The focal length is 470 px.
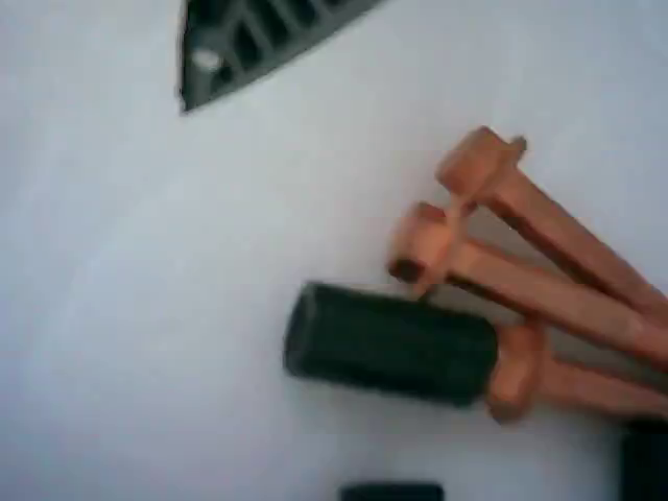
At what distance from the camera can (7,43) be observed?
187 mm

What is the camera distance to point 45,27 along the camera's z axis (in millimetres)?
186

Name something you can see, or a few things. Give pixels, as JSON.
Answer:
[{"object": "sleeve", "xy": [388, 342]}]
